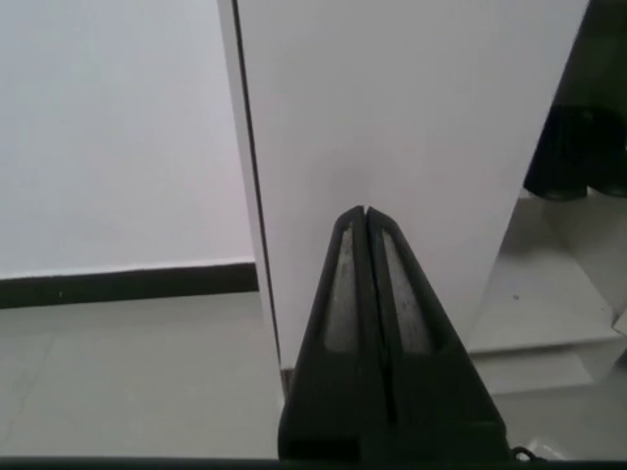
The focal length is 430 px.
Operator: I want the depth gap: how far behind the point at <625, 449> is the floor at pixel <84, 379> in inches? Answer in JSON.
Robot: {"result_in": 3.3}
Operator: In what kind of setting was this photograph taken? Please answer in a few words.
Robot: Indoors, in a room with a pale floor
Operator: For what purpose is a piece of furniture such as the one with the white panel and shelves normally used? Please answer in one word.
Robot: Storage
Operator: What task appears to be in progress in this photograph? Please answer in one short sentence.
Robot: The gripper appears to be facing or approaching a white cabinet.
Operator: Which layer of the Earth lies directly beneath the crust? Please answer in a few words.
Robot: The mantle
